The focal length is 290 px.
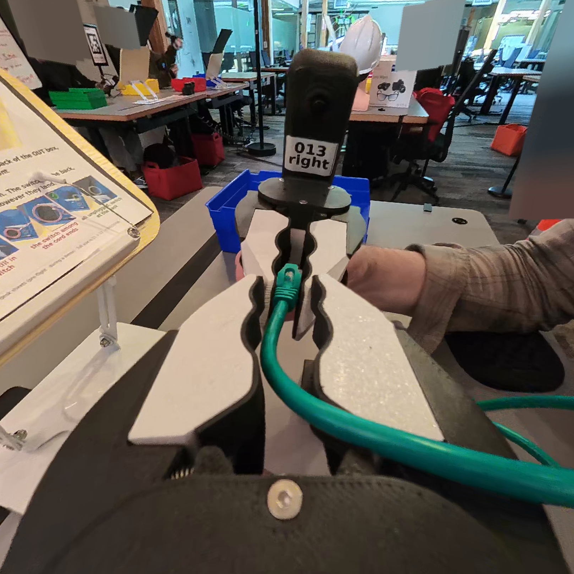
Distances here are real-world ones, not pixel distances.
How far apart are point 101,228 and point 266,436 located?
0.887 ft

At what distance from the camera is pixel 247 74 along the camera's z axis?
435.6 centimetres

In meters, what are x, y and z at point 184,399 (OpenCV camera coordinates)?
(-0.025, 0.028, 0.069)

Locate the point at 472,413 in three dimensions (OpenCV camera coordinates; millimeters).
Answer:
(44, 30, 66)

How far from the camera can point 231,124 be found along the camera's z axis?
13.306 feet

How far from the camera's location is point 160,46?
12.255 ft

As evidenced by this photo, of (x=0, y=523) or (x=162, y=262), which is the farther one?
(x=162, y=262)

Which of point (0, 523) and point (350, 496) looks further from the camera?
point (0, 523)

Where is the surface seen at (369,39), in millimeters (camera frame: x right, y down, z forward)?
(397, -1180, 1441)

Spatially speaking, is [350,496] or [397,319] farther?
[397,319]

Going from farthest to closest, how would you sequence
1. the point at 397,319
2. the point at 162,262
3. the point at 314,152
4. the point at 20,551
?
the point at 162,262 → the point at 397,319 → the point at 314,152 → the point at 20,551

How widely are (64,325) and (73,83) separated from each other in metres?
2.79

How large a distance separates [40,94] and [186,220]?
2.54m

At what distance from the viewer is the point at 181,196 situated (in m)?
2.73

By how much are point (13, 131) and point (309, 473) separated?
1.404 ft

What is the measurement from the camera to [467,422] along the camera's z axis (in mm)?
64

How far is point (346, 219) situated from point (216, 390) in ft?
0.55

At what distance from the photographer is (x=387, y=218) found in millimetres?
711

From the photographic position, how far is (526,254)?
318 mm

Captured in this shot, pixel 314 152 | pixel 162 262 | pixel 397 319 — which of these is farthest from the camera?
pixel 162 262

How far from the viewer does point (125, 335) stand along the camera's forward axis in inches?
16.15

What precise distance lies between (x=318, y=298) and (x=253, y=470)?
0.24 metres

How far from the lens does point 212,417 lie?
0.07 m
